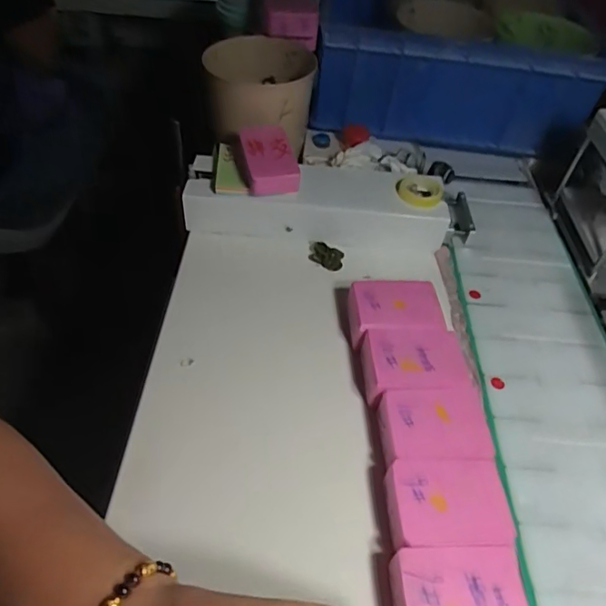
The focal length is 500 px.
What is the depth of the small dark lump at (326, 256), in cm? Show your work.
Endpoints: (309, 248), (342, 264)
True size ≈ 3.6 cm
Apparent size = sqrt((342 - 309)^2 + (264 - 248)^2) = 37 px
Depth = focal length * true size / apparent size = 500 * 3.6 / 37 = 48.6 cm
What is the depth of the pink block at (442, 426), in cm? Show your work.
Endpoints: (379, 429), (486, 422)
True size ≈ 7.6 cm
Apparent size = sqrt((486 - 379)^2 + (429 - 422)^2) = 107 px
Depth = focal length * true size / apparent size = 500 * 7.6 / 107 = 35.5 cm
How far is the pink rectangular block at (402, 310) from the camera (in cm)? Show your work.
Endpoints: (347, 316), (444, 317)
True size ≈ 8.1 cm
Apparent size = sqrt((444 - 347)^2 + (317 - 316)^2) = 97 px
Depth = focal length * true size / apparent size = 500 * 8.1 / 97 = 41.8 cm
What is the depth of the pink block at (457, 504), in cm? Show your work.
Endpoints: (386, 504), (508, 504)
True size ≈ 7.7 cm
Apparent size = 508 - 386 = 122 px
Depth = focal length * true size / apparent size = 500 * 7.7 / 122 = 31.6 cm
